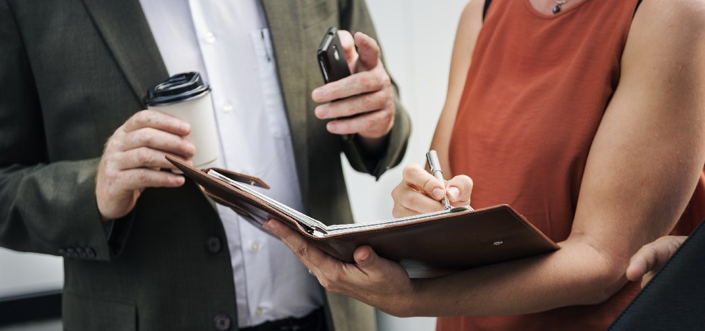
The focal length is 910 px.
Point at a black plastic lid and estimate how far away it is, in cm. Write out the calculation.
Position in the image: (177, 90)
Edge pixels: (144, 99), (206, 84)
Apparent size = √((206 − 144)² + (99 − 84)²) = 64 px
Actual size ≈ 8.3 cm
Depth = focal length × actual size ÷ apparent size = 910 × 8.3 ÷ 64 = 118.0 cm
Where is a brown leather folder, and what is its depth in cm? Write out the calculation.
Position in the image: (395, 234)
Edge pixels: (169, 158), (556, 248)
Apparent size = √((556 − 169)² + (248 − 158)²) = 397 px
Actual size ≈ 43.9 cm
Depth = focal length × actual size ÷ apparent size = 910 × 43.9 ÷ 397 = 100.6 cm
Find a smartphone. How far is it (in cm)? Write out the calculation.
Position in the image: (332, 62)
Edge pixels: (329, 28), (347, 139)
Apparent size = √((347 − 329)² + (139 − 28)²) = 112 px
Actual size ≈ 15.7 cm
Depth = focal length × actual size ÷ apparent size = 910 × 15.7 ÷ 112 = 127.6 cm
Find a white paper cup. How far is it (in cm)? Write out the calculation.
Position in the image: (189, 111)
Edge pixels: (169, 78), (216, 159)
Apparent size = √((216 − 169)² + (159 − 78)²) = 94 px
Actual size ≈ 12.3 cm
Depth = focal length × actual size ÷ apparent size = 910 × 12.3 ÷ 94 = 119.1 cm
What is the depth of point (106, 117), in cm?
132.1
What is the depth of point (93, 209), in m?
1.29
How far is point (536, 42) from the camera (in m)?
1.21
